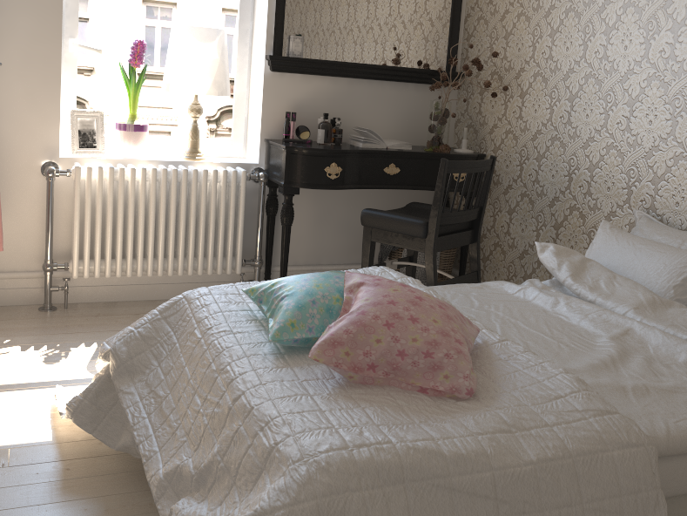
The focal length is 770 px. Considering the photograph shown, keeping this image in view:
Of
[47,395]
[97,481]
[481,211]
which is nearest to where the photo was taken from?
[97,481]

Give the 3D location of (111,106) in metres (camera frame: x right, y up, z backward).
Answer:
(-1.16, 0.76, -3.82)

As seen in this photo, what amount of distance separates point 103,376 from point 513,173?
2275mm

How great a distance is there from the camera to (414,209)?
3.61 m

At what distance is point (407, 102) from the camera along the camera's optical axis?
414cm

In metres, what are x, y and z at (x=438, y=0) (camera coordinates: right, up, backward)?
(0.51, 1.39, -4.06)

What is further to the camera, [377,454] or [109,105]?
[109,105]

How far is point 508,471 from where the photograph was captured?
4.54 ft

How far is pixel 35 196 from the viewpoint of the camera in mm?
3552

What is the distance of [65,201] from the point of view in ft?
11.8

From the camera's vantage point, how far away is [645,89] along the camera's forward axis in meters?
2.93

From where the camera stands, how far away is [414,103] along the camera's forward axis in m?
4.15

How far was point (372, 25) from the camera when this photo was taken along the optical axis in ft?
13.0

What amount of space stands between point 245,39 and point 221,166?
70cm

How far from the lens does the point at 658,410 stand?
169cm

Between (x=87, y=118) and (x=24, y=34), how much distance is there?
0.46 m

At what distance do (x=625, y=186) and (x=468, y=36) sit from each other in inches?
58.3

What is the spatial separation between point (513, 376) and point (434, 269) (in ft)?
5.11

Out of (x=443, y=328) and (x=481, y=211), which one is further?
(x=481, y=211)

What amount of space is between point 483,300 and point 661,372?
671 mm

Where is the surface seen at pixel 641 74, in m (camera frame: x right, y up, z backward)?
(1.17, 0.72, -2.95)

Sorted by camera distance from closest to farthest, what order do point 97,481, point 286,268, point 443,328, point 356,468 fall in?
point 356,468, point 443,328, point 97,481, point 286,268

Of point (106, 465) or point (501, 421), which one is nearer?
point (501, 421)
